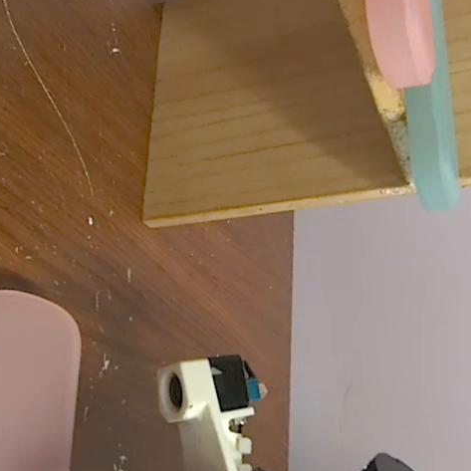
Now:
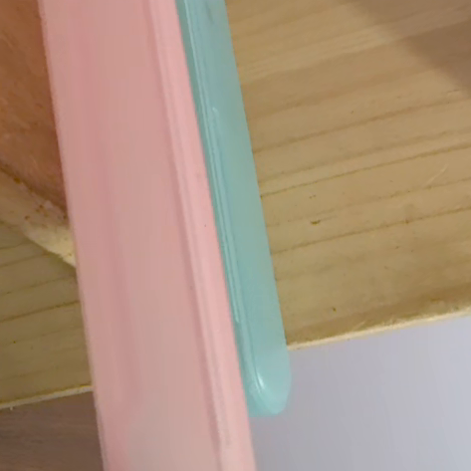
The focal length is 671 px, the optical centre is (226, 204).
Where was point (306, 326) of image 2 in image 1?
out of view
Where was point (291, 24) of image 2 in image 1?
out of view
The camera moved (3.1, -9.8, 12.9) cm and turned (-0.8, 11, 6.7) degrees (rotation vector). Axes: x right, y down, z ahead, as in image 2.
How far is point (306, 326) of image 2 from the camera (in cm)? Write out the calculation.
In image 1: out of view, so can't triangulate
Depth ≈ 32.5 cm
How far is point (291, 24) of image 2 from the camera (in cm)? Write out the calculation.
In image 1: out of view, so can't triangulate
Depth ≈ 36.9 cm
